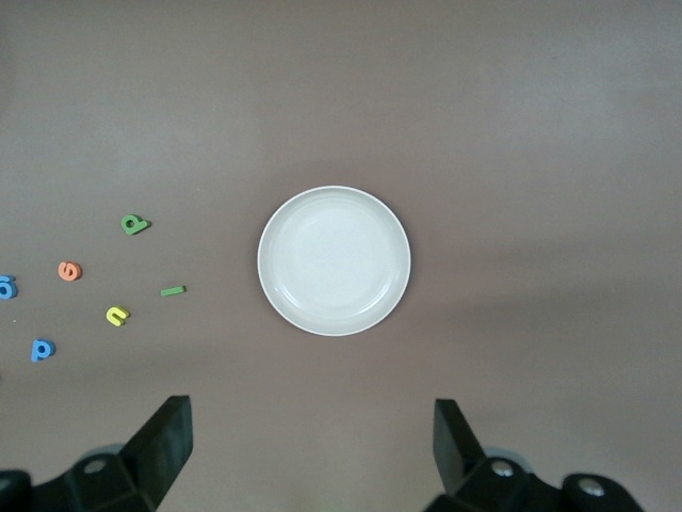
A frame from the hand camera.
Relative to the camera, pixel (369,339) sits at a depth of 579 mm.
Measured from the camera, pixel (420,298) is 567 mm away.
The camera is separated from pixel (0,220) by 549 mm.
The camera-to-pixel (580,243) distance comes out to 550 mm.
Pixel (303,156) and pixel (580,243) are 387 mm apart.
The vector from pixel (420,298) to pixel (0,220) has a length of 576 mm.
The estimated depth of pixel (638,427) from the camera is 599 mm.
